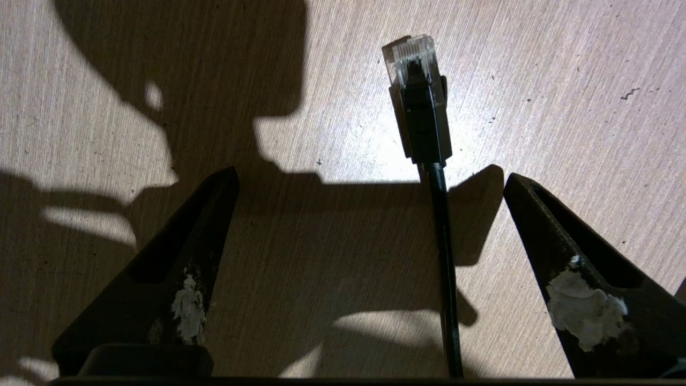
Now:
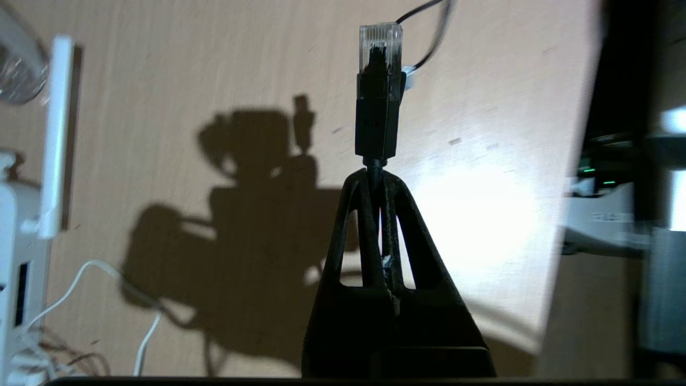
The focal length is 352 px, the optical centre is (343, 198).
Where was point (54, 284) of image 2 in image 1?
out of view
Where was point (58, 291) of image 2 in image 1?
out of view
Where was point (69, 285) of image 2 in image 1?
out of view
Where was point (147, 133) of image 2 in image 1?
out of view
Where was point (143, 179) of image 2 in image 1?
out of view
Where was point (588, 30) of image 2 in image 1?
out of view
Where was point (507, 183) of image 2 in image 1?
out of view
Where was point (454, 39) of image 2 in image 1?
out of view
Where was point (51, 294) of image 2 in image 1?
out of view
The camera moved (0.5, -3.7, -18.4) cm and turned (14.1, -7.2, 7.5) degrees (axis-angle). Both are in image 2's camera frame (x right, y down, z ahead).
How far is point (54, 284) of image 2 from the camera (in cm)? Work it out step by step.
In image 1: out of view, so can't triangulate
Depth ≈ 33.9 cm
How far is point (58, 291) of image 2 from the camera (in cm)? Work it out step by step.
In image 1: out of view, so can't triangulate
Depth ≈ 33.9 cm
